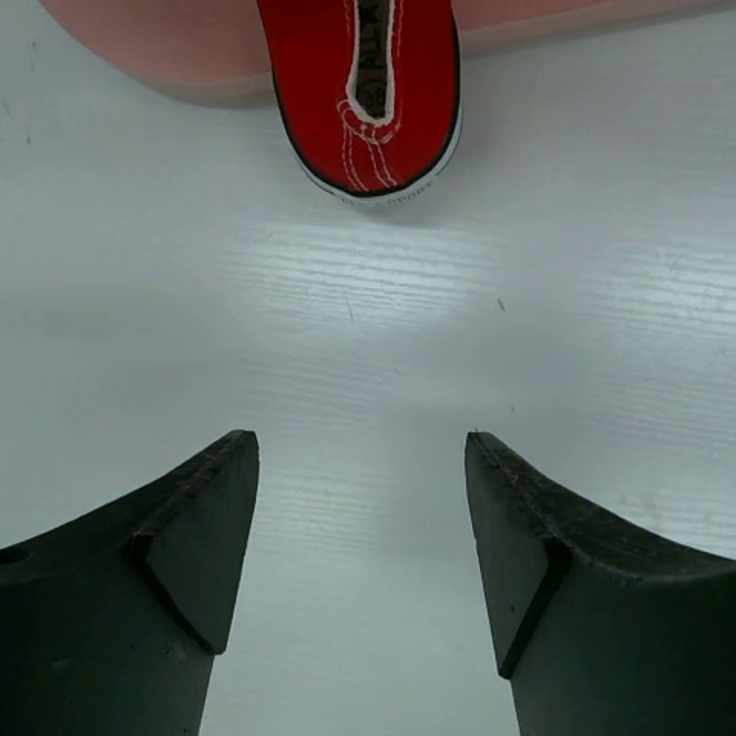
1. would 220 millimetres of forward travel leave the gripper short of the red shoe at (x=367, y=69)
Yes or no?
no
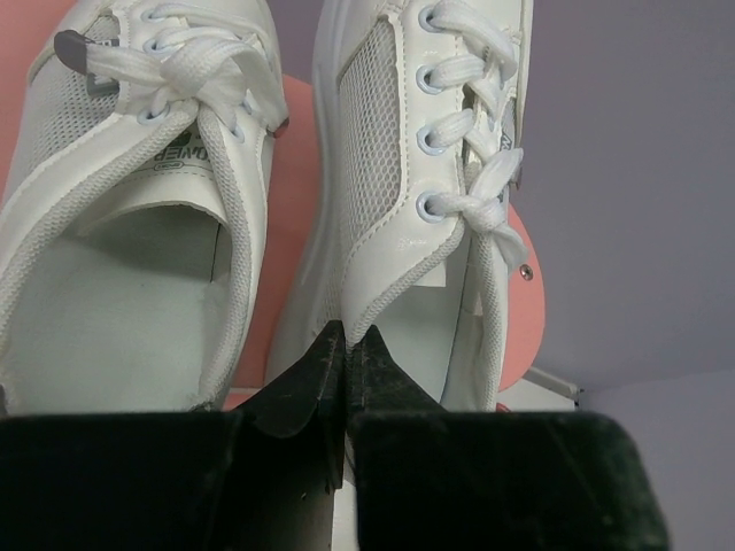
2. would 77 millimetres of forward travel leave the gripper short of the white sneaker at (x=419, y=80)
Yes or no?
no
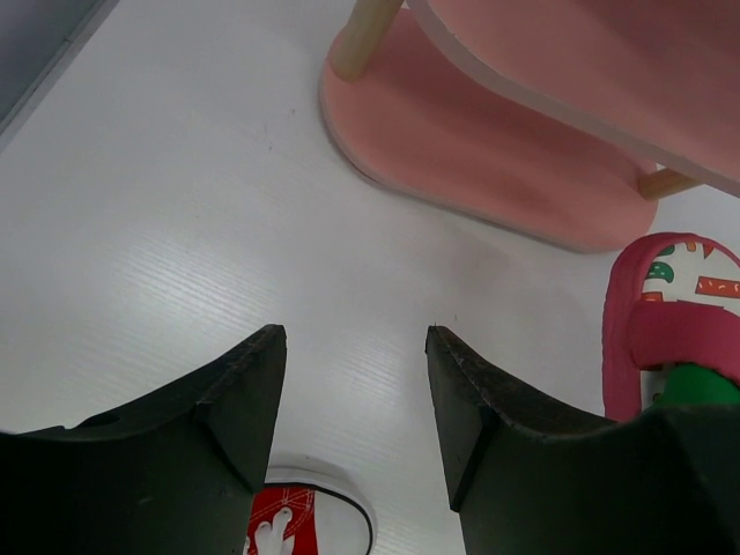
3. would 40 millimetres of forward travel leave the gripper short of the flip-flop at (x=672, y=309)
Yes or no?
yes
